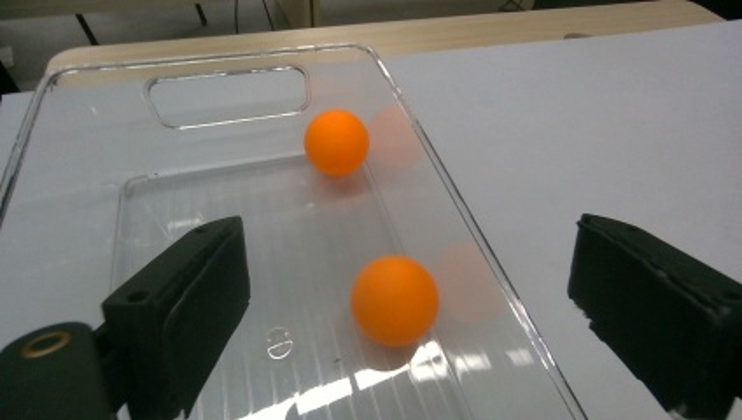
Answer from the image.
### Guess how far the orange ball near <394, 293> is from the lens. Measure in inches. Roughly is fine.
Somewhere near 6 inches.

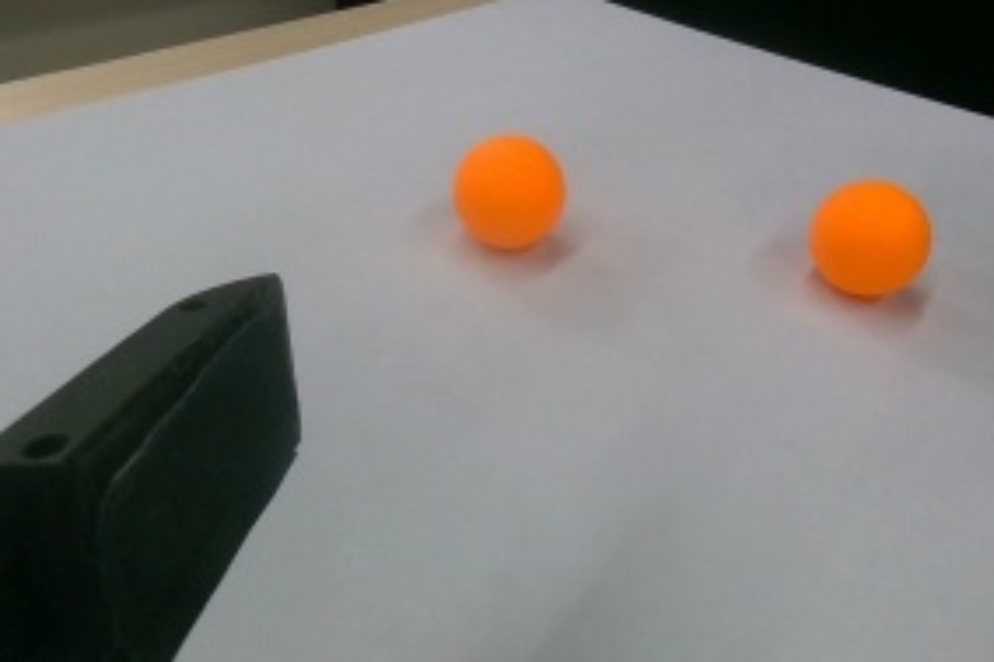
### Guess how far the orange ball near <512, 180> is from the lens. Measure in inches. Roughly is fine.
Somewhere near 10 inches.

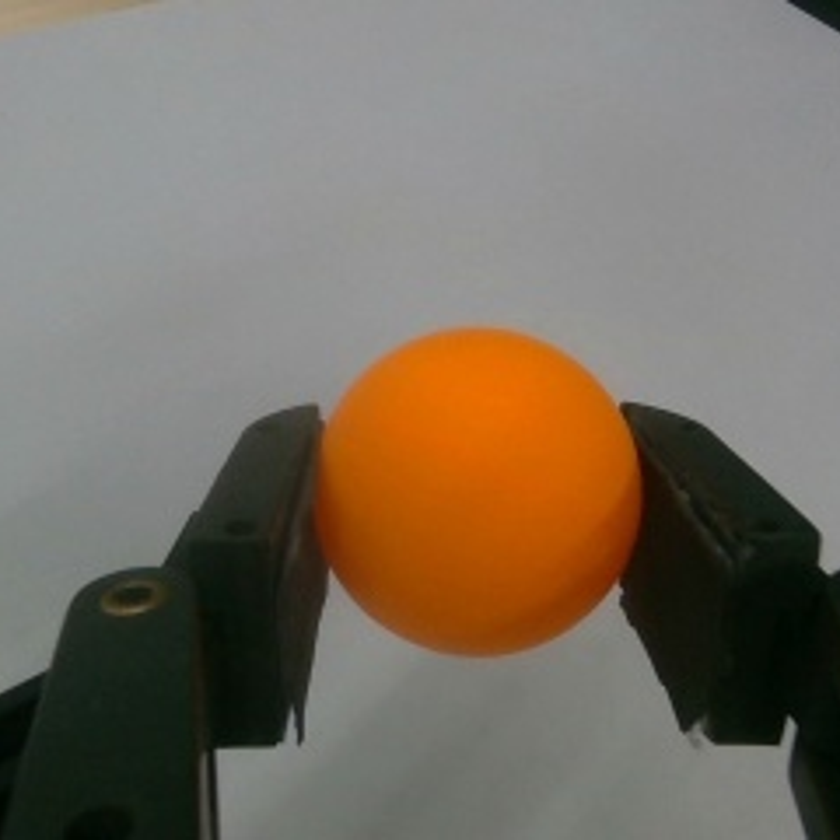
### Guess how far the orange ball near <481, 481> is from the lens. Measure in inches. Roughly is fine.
Somewhere near 3 inches.

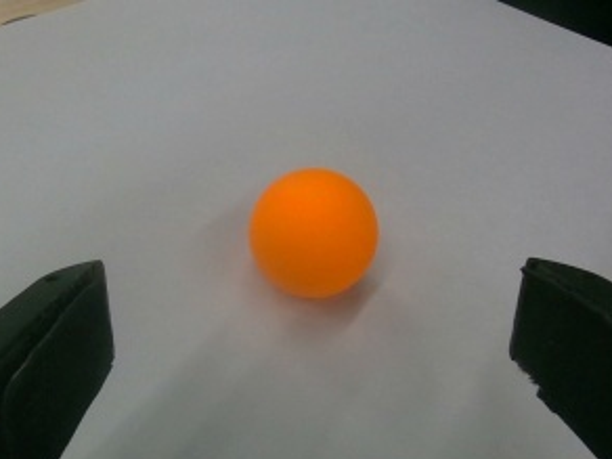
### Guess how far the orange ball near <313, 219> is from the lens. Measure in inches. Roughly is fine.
Somewhere near 5 inches.

